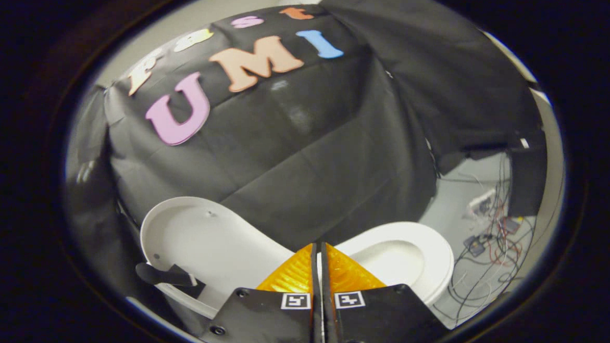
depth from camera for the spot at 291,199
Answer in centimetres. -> Its depth is about 68.6 centimetres.
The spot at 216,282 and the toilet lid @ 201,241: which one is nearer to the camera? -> I'd say the spot at 216,282.
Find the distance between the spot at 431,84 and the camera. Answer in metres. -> Estimated at 0.688 metres.
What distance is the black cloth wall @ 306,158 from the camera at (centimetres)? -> Roughly 69.9 centimetres.
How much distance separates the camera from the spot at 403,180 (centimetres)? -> Close to 82.7 centimetres.
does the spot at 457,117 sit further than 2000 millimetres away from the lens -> no
